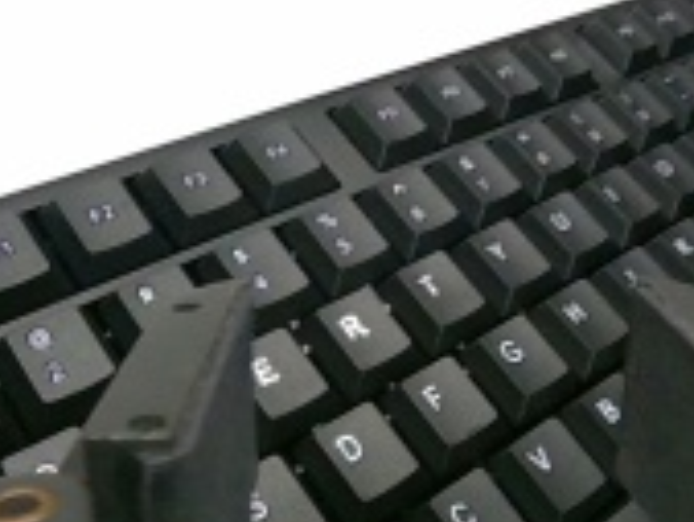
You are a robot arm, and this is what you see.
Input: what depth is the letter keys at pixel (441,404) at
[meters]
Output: 0.152m
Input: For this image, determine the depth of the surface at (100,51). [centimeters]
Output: 21.7cm
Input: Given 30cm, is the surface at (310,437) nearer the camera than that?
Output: Yes
